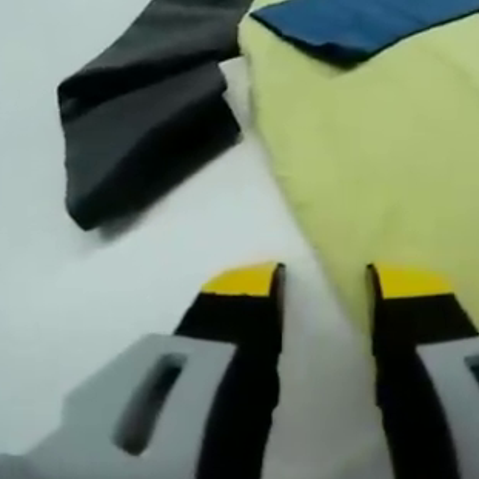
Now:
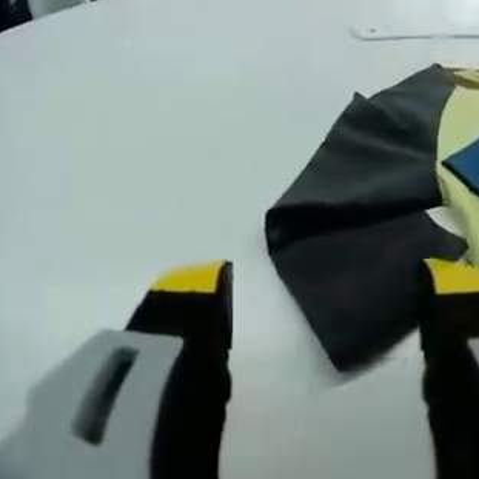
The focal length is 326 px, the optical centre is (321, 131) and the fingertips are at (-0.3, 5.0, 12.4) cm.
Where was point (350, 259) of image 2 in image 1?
[122, 115]
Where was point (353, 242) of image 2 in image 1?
[133, 98]
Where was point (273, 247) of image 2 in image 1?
[65, 119]
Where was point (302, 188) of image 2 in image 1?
[98, 61]
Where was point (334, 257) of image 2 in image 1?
[110, 116]
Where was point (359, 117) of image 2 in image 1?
out of view
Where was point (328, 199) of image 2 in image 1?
[117, 64]
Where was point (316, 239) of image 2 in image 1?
[104, 104]
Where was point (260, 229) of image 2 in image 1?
[56, 105]
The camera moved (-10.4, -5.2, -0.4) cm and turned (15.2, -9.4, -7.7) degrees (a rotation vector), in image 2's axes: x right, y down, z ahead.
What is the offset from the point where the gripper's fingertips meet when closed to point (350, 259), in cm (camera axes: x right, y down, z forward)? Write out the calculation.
Same point in image 1: (122, 115)
Lens distortion: too large to triangulate
Estimated depth: about 18.0 cm
Right of the camera: about 1.7 cm
Down from the camera: about 7.5 cm
From the fingertips = (right, down, depth) - fingertips = (1.7, 7.5, 18.0) - (-0.3, 5.0, 12.4) = (2.0, 2.5, 5.6) cm
Between the fingers? no
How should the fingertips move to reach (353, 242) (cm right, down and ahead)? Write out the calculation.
Same point in image 1: (133, 98)
Lens distortion: too large to triangulate
Estimated depth: about 19.1 cm
Right of the camera: about 2.0 cm
Down from the camera: about 6.8 cm
From the fingertips = (right, down, depth) - fingertips = (2.0, 6.8, 19.1) - (-0.3, 5.0, 12.4) = (2.3, 1.8, 6.7) cm
Between the fingers? no
